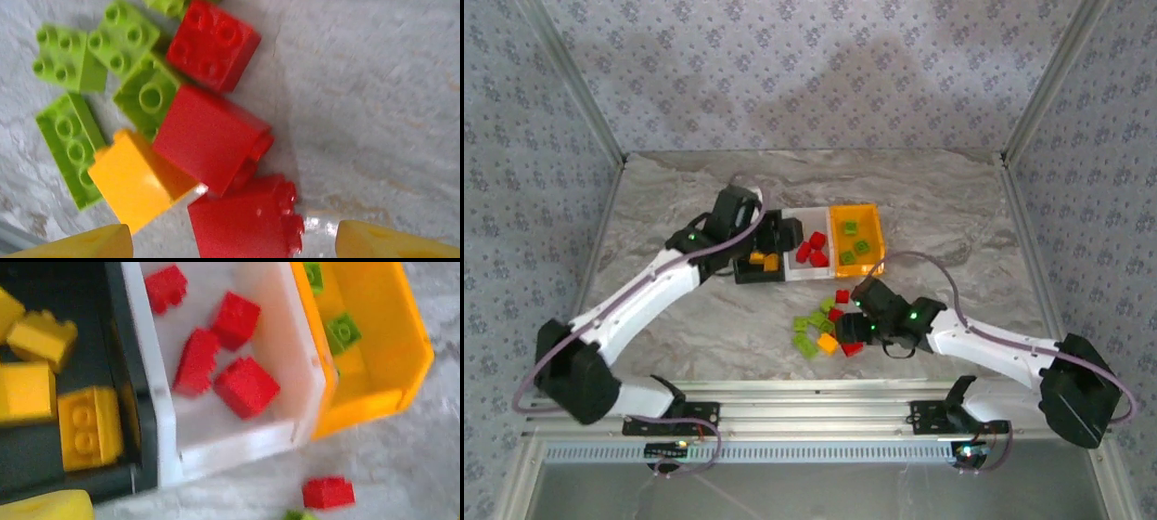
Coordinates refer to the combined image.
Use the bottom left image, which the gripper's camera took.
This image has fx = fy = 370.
What would a ruler say the stray red brick at <328, 492> is, lengthwise, in cm?
Answer:
4
Pick the farther one: the white bin at <237, 443> or the black bin at <131, 337>.
Answer:
white bin
Distance of the white bin at <237, 443> relative to the stray red brick at <328, 492>, in cm?
Answer:
9
Okay, the orange bin at <388, 326> versus the stray red brick at <328, 492>: which one's closer to the camera?
Answer:
stray red brick
